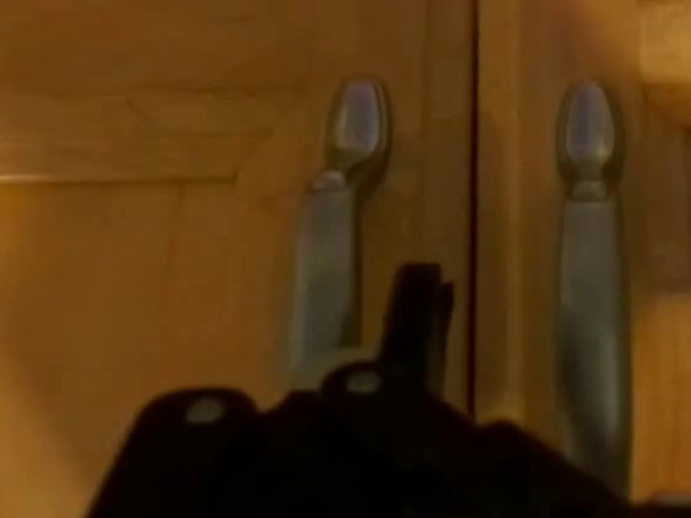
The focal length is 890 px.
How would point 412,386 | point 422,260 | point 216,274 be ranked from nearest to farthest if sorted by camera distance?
point 412,386, point 422,260, point 216,274

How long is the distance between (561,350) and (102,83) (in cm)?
12.9

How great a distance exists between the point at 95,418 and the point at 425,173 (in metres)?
0.092

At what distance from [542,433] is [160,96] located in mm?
121

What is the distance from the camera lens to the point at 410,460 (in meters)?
0.097

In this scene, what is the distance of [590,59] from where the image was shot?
0.672ft

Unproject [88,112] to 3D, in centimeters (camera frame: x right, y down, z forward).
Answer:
(-6.0, -3.5, 22.8)

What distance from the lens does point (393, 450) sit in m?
0.102

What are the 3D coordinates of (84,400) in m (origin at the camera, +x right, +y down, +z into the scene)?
(-0.057, 0.032, 0.218)

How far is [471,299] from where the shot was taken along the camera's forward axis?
0.643 feet

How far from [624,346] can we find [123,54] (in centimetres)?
13.9

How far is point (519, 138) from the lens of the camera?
20.0 cm

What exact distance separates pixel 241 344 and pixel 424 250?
0.157 ft

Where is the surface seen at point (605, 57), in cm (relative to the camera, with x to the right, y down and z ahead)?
(6.1, -4.8, 20.4)

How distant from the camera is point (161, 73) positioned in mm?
225

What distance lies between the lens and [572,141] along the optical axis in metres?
0.187

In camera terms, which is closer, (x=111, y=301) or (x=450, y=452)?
(x=450, y=452)

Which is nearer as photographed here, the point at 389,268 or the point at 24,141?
the point at 389,268

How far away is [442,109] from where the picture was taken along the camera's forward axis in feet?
0.672

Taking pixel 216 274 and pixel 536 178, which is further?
pixel 216 274

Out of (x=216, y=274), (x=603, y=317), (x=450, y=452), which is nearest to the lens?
(x=450, y=452)

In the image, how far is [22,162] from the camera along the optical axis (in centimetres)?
23.4
